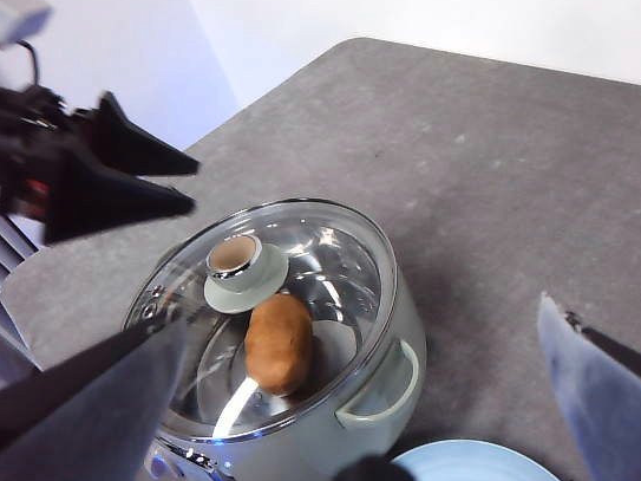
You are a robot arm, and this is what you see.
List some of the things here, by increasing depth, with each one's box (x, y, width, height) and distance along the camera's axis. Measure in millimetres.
1. brown sweet potato: [244, 294, 69, 102]; 452 mm
2. glass pot lid: [125, 200, 272, 242]; 523 mm

